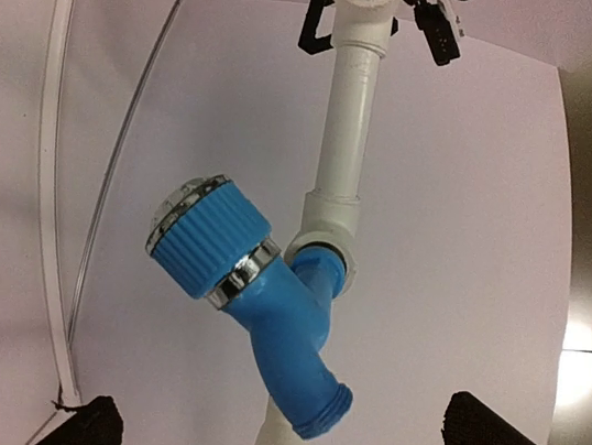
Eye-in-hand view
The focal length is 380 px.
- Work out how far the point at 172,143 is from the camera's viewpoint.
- about 68.5 cm
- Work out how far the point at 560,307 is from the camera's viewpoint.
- about 61.3 cm
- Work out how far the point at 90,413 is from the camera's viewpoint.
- about 7.7 cm
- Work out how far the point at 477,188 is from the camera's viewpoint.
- about 66.9 cm
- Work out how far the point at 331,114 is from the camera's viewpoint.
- about 20.7 cm
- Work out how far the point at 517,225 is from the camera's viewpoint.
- about 65.3 cm
